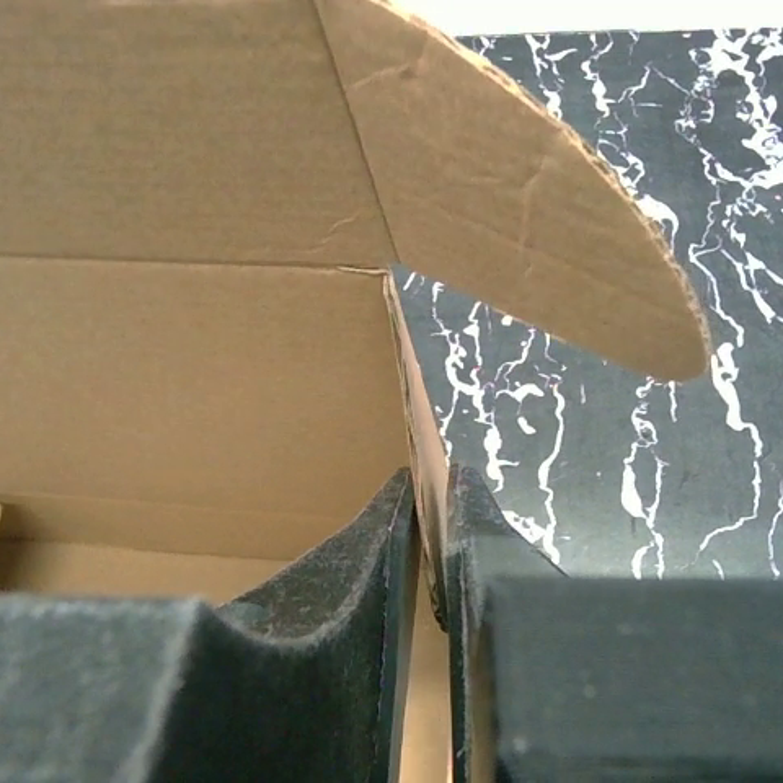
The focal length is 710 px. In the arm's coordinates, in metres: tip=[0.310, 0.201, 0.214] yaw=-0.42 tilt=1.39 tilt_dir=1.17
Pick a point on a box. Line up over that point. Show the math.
Box: pixel (113, 191)
Going straight down, the gripper lands at: (486, 652)
Gap right in the image ≈ -0.051 m
Gap up in the image ≈ 0.036 m
Image right, in the arm's axes = (cos(yaw), sin(yaw)) = (cos(-0.42), sin(-0.42)) = (0.913, -0.408)
Image up, in the arm's axes = (-sin(yaw), cos(yaw)) = (0.408, 0.913)
Move = gap right * image right + gap up * image up = -0.051 * (0.913, -0.408) + 0.036 * (0.408, 0.913) = (-0.032, 0.054) m
New position = tip + move = (0.310, 0.201) + (-0.032, 0.054) = (0.278, 0.255) m
Distance to move = sqrt((-0.032)^2 + 0.054^2) = 0.063 m
Lined up already (within 0.02 m)? 0.063 >= 0.02, so no
